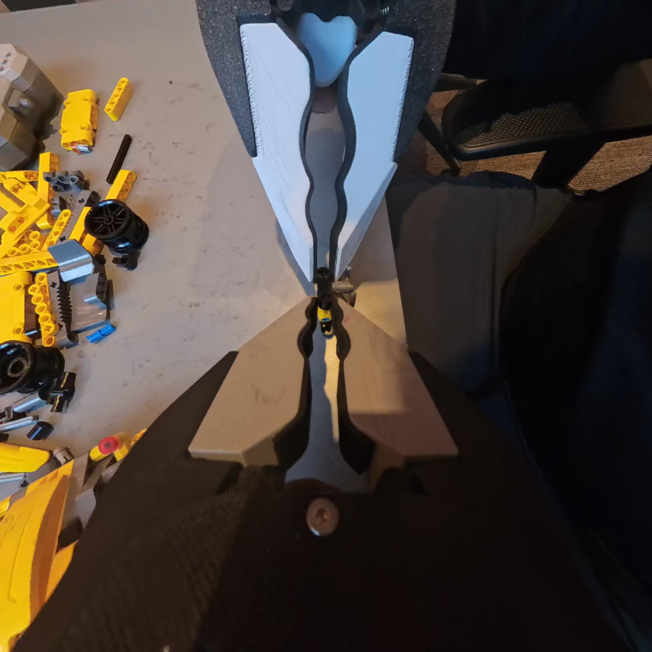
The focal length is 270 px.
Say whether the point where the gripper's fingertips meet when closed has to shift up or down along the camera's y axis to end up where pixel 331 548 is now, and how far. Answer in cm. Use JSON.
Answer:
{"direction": "down", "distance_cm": 5.2}

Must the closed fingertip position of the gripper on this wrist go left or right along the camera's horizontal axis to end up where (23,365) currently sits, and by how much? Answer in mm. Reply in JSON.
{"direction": "left", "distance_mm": 181}

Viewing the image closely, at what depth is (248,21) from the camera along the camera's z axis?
0.098m

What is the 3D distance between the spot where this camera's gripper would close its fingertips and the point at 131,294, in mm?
138

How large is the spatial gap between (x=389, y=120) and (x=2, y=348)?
0.243 metres

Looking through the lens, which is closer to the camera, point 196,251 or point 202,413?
point 202,413

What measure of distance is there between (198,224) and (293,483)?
0.184 metres

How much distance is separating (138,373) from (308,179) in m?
0.154

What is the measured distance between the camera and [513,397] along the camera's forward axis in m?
0.233

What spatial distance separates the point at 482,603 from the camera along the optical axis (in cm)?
4.0

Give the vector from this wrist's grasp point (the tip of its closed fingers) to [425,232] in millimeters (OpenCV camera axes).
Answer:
(103, -82, 131)

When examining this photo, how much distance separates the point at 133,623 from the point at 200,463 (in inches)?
1.03

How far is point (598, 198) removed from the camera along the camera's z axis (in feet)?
0.769

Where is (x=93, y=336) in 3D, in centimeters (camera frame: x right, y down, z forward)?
(-14.9, 0.7, 17.5)

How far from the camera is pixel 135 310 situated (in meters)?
0.184

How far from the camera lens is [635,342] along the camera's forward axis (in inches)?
6.01

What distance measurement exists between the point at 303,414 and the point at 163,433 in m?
0.035

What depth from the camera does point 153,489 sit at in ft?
0.188

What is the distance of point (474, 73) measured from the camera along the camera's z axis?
228 millimetres

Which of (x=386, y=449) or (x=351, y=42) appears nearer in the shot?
(x=386, y=449)

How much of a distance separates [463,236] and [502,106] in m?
0.120

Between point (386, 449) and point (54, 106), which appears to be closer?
point (386, 449)

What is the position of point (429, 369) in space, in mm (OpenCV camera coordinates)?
(33, 14, 88)

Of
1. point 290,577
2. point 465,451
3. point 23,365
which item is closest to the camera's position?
point 290,577

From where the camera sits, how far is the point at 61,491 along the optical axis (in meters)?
0.122

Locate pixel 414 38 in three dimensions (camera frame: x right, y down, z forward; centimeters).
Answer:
(3.4, -10.9, 10.3)

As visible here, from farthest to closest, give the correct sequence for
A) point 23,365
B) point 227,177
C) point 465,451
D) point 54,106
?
1. point 54,106
2. point 227,177
3. point 23,365
4. point 465,451
